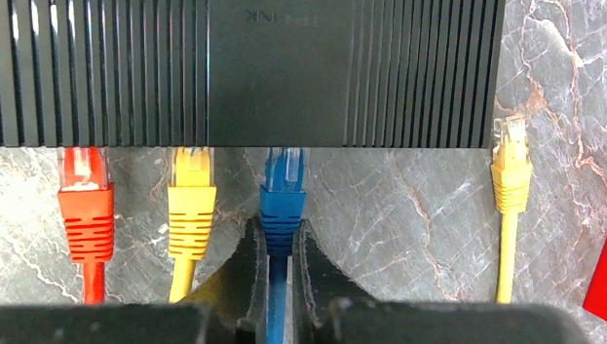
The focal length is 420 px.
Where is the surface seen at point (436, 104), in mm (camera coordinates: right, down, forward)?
(40, -20, 130)

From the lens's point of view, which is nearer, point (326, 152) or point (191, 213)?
point (191, 213)

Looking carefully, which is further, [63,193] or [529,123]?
[529,123]

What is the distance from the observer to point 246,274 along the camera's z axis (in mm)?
92

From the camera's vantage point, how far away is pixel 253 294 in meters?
0.080

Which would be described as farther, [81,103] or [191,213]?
[191,213]

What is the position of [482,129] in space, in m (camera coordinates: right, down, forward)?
(0.058, -0.014, 0.139)

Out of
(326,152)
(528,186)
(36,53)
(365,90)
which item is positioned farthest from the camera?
(528,186)

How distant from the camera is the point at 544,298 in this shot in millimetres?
221

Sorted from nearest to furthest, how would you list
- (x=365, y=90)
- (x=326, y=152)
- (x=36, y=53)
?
(x=36, y=53), (x=365, y=90), (x=326, y=152)

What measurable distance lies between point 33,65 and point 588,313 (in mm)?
284

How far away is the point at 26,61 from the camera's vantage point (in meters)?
0.098

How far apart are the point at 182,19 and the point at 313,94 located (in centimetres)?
4.0

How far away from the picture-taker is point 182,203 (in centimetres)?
12.7

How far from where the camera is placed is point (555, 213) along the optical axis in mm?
207

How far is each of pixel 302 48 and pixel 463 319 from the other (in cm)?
9.6

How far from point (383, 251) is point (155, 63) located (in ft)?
0.375

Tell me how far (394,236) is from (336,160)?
0.044 metres

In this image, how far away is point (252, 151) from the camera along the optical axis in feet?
0.469

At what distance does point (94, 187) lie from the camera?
0.119m

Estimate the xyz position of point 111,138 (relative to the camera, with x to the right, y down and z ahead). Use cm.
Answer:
(-5.1, -0.9, 11.0)

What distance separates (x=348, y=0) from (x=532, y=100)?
110 millimetres

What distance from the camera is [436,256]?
0.186 metres
